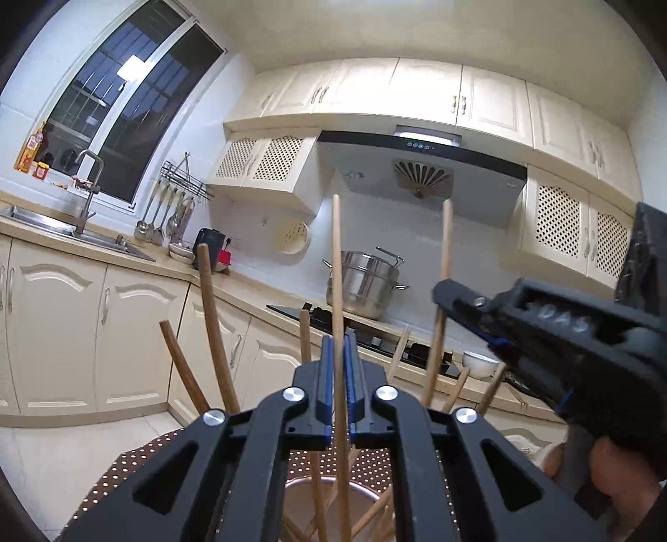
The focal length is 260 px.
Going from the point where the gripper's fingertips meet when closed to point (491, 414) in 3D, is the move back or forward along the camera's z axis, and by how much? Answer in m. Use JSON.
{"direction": "forward", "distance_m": 0.435}

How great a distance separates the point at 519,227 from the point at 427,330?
0.662 meters

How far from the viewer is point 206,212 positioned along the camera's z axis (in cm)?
158.5

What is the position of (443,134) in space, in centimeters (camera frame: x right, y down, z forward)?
(48.8, -64.5, 94.2)

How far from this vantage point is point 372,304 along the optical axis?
99.4cm

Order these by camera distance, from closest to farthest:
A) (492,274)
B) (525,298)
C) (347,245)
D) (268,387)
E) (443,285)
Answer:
(525,298) < (443,285) < (268,387) < (492,274) < (347,245)

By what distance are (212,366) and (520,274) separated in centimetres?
148.9

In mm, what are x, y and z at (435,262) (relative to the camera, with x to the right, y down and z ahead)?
(510, -84, 1236)

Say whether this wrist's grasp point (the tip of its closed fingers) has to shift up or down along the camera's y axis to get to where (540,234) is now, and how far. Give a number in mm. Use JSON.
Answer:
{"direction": "up", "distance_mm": 219}

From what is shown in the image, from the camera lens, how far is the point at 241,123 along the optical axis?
1.376 metres

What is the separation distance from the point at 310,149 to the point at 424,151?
0.641 metres

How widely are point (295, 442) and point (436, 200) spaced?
138.0 centimetres

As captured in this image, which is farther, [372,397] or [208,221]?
[208,221]

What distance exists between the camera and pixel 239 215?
5.648 ft

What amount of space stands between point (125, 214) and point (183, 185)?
1.388 feet

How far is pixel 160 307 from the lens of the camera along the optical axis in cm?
89.8

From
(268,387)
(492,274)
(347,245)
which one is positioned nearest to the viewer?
(268,387)

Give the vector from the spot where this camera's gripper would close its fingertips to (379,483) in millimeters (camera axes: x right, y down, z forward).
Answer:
(60, 242, 131)

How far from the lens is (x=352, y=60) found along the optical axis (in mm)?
1130

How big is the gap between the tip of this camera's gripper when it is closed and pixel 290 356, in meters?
0.726

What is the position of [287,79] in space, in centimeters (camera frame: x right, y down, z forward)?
(-30.9, -130.0, 128.2)

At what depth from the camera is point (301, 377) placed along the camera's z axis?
0.090m

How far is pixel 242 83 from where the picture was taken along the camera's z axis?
4.549ft

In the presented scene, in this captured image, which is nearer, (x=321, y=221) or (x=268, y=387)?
(x=268, y=387)

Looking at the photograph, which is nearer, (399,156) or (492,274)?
(399,156)

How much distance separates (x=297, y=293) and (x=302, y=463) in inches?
48.15

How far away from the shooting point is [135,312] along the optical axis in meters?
0.781
